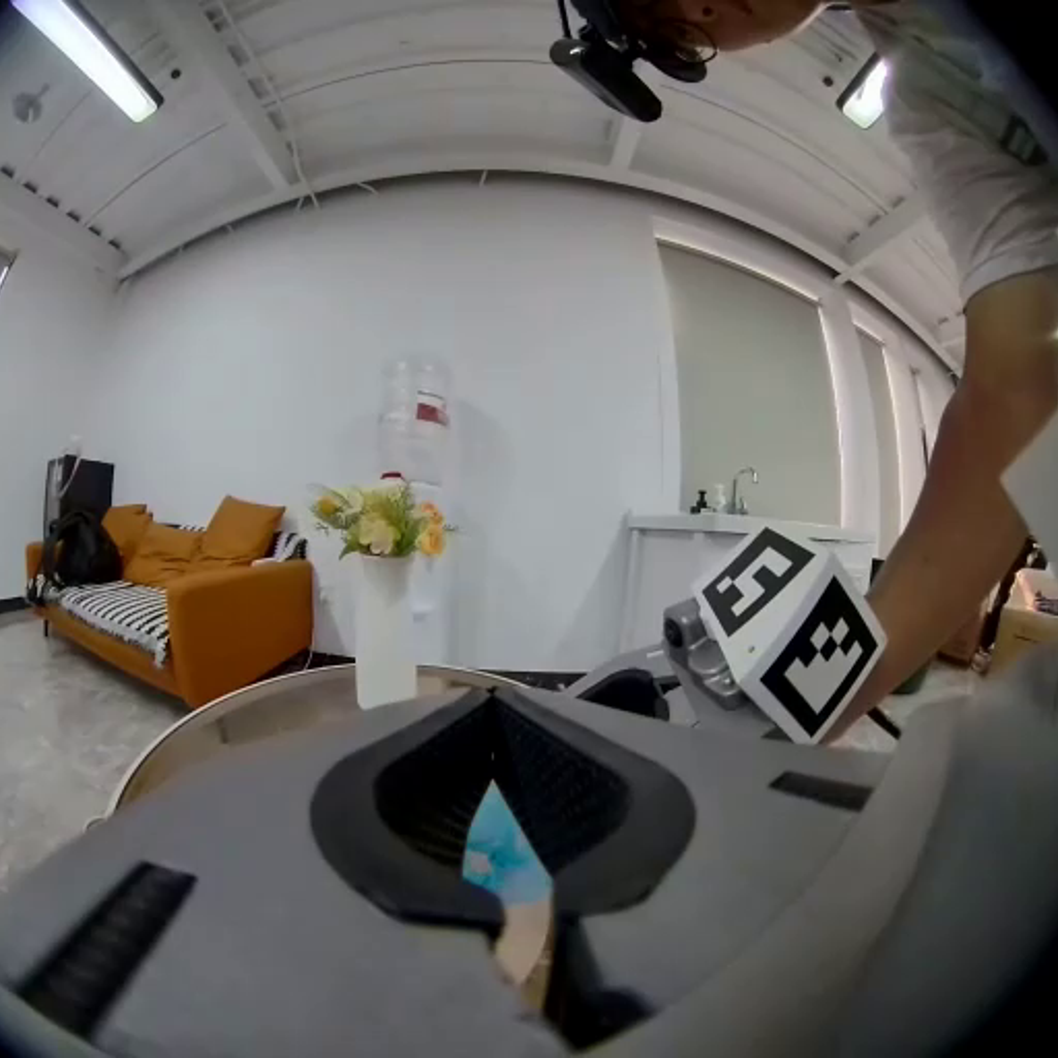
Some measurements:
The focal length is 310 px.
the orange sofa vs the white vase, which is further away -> The orange sofa.
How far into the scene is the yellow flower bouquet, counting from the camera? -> 16.0 inches.
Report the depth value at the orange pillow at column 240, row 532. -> 46.1 inches.
